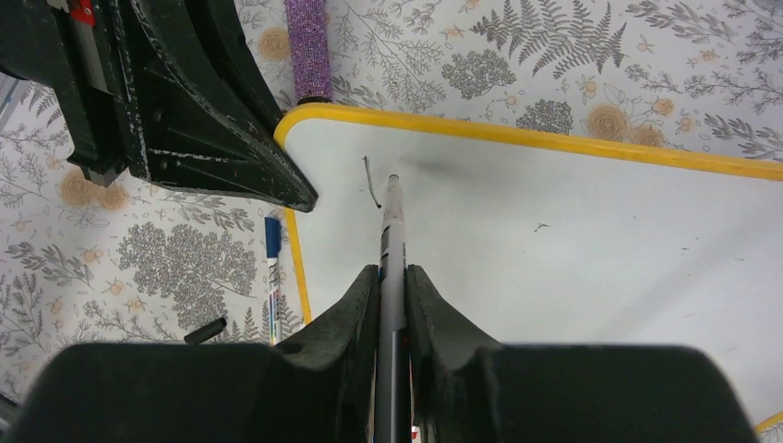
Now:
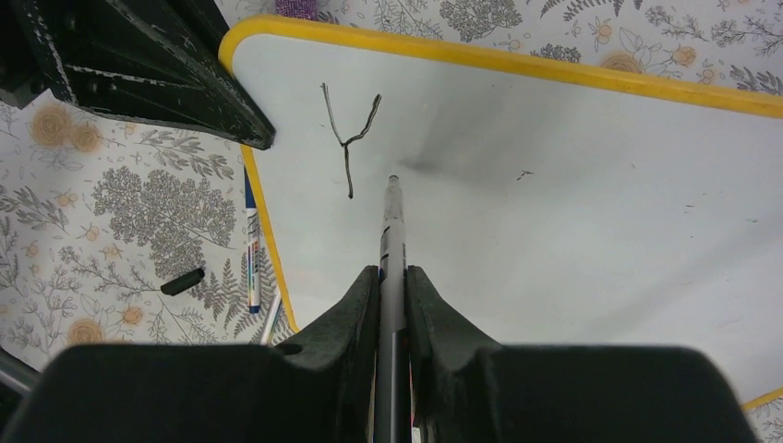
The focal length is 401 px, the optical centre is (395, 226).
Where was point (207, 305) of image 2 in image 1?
hidden
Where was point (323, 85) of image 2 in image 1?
[365, 158]
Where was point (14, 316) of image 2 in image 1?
[36, 372]
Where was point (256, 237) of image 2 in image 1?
[277, 286]
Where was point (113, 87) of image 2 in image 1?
[178, 163]
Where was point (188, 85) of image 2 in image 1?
[247, 161]
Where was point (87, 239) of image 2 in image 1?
[111, 293]
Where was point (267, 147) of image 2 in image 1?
[310, 210]
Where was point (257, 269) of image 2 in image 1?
[278, 317]
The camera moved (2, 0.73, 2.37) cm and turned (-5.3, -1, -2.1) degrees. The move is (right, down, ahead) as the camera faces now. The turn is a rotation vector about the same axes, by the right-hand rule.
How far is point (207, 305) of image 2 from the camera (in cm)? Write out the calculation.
Same point in image 1: hidden, so can't triangulate
Depth by eye ≈ 38.9 cm
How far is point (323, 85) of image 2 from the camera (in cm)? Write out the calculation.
Same point in image 1: (365, 158)
Lens distortion: small
Without the rotation = (365, 158) rotated by (5.3, 1, 2.1) degrees = (375, 118)
Shift in x = 375 - 323 = 52 px
Pixels from centre = 375 - 395 = -20 px
Depth = (focal length · move right - pixels from centre · move ahead) / shift = (401 · 2 - (-20) · 2.37) / 52 = (802 - (-47.4)) / 52 = 849.4 / 52 = 16.3 cm
